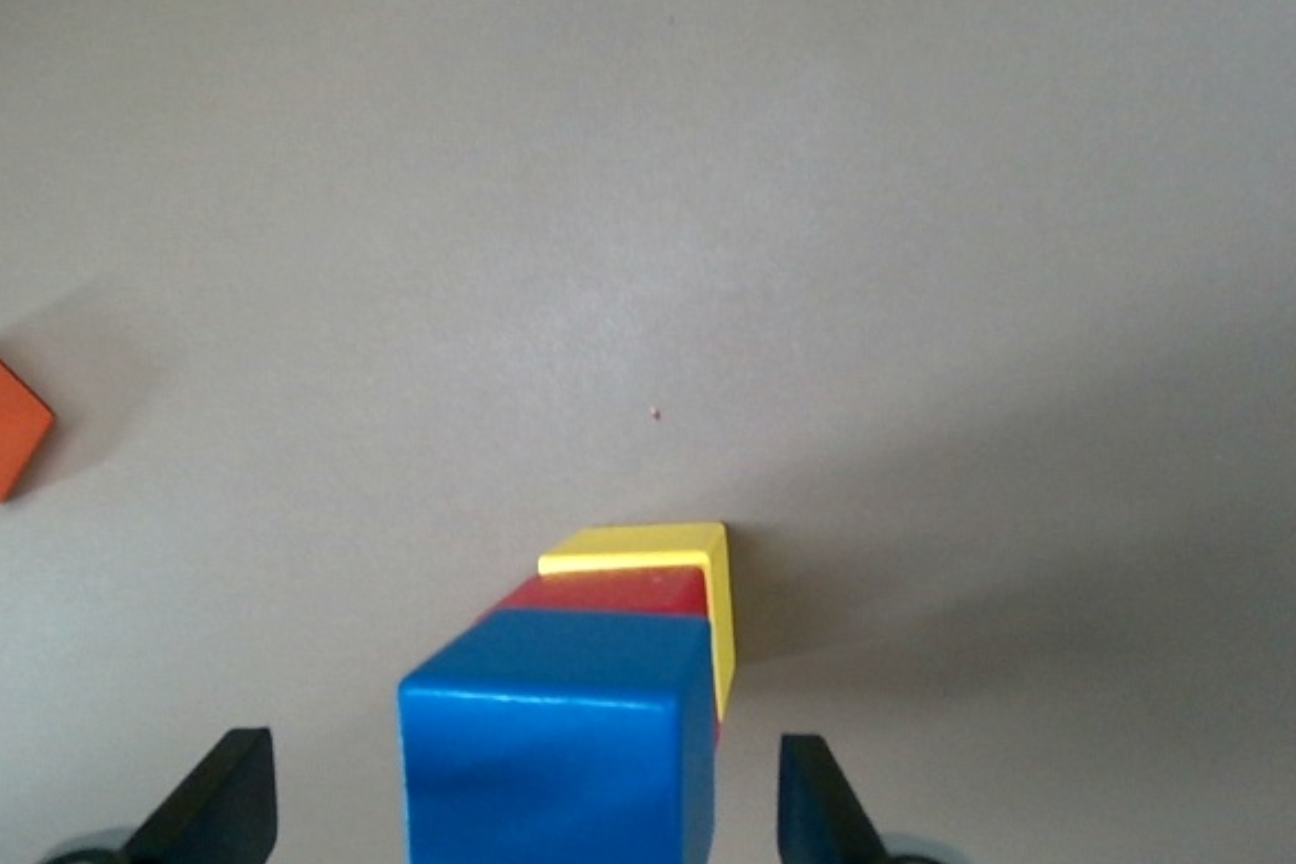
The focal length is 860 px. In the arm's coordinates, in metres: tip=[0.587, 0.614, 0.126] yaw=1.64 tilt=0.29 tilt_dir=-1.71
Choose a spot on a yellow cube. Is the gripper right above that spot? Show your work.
Yellow cube: at (643, 552)
Going straight down, the gripper lands at: (536, 756)
Gap right in the image ≈ 0.002 m
Gap up in the image ≈ 0.023 m
Image right, in the arm's axes = (cos(yaw), sin(yaw)) = (cos(1.64), sin(1.64)) = (-0.069, 0.998)
Image up, in the arm's axes = (-sin(yaw), cos(yaw)) = (-0.998, -0.069)
Move = gap right × image right + gap up × image up = 0.002 × (-0.069, 0.998) + 0.023 × (-0.998, -0.069) = (-0.023, 0.000) m
New position = tip + move = (0.587, 0.614) + (-0.023, 0.000) = (0.564, 0.614) m
Distance to move = √((-0.023)² + 0.000²) = 0.023 m
Lined up (within 0.02 m)? 0.023 ≥ 0.02, so no
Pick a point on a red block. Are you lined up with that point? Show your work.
Red block: at (610, 594)
Going straight down, the gripper lands at: (536, 756)
Gap right in the image ≈ 0.000 m
Gap up in the image ≈ 0.018 m
Image right, in the arm's axes = (cos(yaw), sin(yaw)) = (cos(1.64), sin(1.64)) = (-0.069, 0.998)
Image up, in the arm's axes = (-sin(yaw), cos(yaw)) = (-0.998, -0.069)
Move = gap right × image right + gap up × image up = 0.000 × (-0.069, 0.998) + 0.018 × (-0.998, -0.069) = (-0.018, -0.001) m
New position = tip + move = (0.587, 0.614) + (-0.018, -0.001) = (0.569, 0.613) m
Distance to move = √((-0.018)² + (-0.001)²) = 0.018 m
Lined up (within 0.02 m)? 0.018 < 0.02, so yes
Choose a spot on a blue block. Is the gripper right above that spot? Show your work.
Blue block: at (561, 807)
Going straight down, the gripper lands at: (536, 756)
Gap right in the image ≈ 0.010 m
Gap up in the image ≈ -0.003 m
Image right, in the arm's axes = (cos(yaw), sin(yaw)) = (cos(1.64), sin(1.64)) = (-0.069, 0.998)
Image up, in the arm's axes = (-sin(yaw), cos(yaw)) = (-0.998, -0.069)
Move = gap right × image right + gap up × image up = 0.010 × (-0.069, 0.998) + (-0.003) × (-0.998, -0.069) = (0.002, 0.010) m
New position = tip + move = (0.587, 0.614) + (0.002, 0.010) = (0.589, 0.624) m
Distance to move = √(0.002² + 0.010²) = 0.010 m
Lined up (within 0.02 m)? 0.010 < 0.02, so yes
